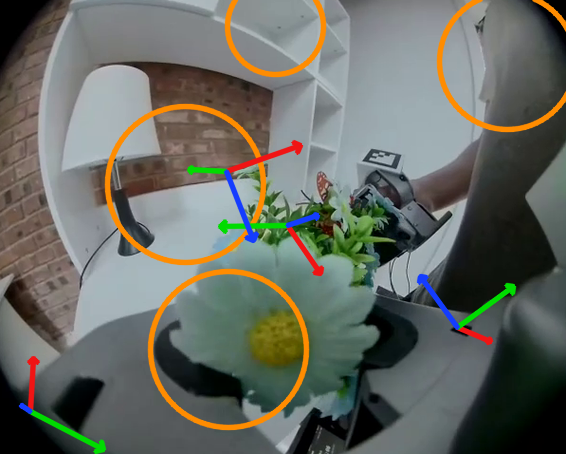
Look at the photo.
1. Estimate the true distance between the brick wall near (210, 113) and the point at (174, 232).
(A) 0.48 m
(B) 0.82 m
A
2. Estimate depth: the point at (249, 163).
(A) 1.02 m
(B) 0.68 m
B
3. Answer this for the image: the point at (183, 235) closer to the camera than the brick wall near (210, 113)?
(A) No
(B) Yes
B
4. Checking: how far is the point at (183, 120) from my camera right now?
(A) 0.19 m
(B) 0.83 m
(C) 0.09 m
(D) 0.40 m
D
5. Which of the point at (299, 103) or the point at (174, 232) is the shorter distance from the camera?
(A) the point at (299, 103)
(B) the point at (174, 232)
B
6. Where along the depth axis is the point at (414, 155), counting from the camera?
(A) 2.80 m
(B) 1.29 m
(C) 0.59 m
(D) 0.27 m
C
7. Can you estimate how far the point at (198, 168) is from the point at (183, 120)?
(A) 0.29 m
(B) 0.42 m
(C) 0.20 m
C
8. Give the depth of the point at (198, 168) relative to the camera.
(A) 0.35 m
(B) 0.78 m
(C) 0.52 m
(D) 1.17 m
C
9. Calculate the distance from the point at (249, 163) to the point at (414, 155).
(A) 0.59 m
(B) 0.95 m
B
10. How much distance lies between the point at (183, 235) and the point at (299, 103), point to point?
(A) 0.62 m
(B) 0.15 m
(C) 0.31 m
A
